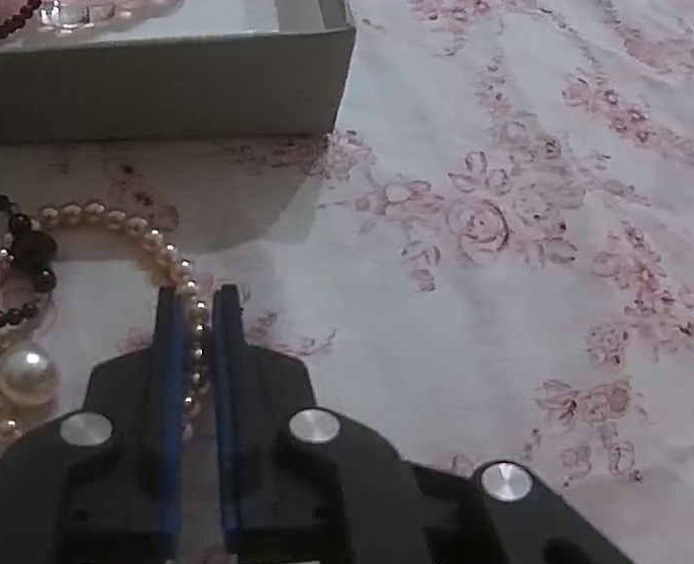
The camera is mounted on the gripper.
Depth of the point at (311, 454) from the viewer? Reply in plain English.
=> Roughly 7.8 centimetres.
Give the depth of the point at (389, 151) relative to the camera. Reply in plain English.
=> 16.4 centimetres, roughly.
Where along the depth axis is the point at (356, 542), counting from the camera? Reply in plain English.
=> I'd say 6.4 centimetres.
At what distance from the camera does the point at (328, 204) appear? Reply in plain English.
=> Around 15.2 centimetres.
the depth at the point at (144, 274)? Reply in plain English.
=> The camera is 13.4 centimetres from the point at (144, 274).
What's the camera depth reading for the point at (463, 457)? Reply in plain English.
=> That's 12.8 centimetres.
